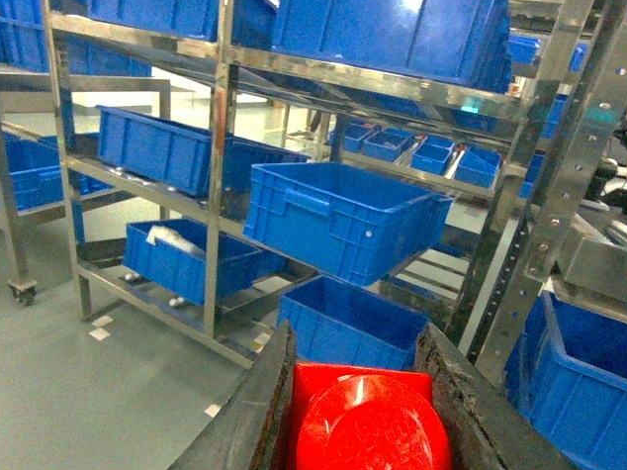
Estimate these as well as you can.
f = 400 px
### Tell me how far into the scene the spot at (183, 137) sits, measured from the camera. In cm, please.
In this image, the depth of the spot at (183, 137) is roughly 115.7cm.

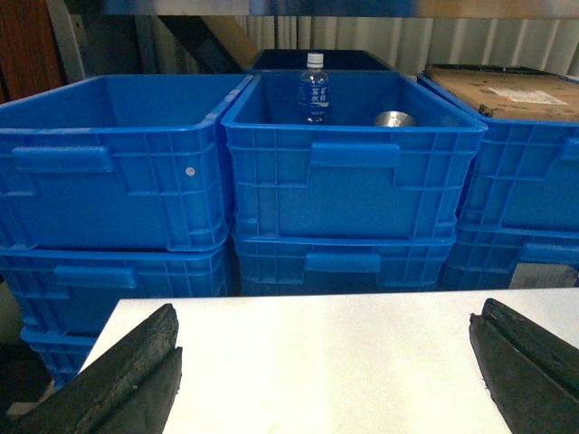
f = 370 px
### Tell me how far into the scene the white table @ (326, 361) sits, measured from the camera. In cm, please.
In this image, the depth of the white table @ (326, 361) is roughly 39.1cm.

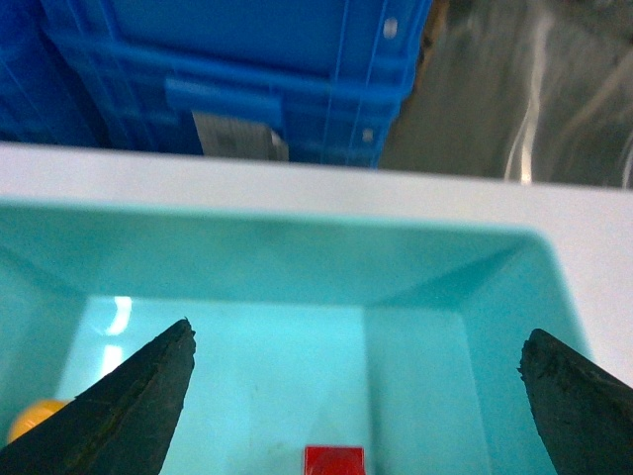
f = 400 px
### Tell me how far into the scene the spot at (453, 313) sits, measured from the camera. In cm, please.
In this image, the depth of the spot at (453, 313) is roughly 28.4cm.

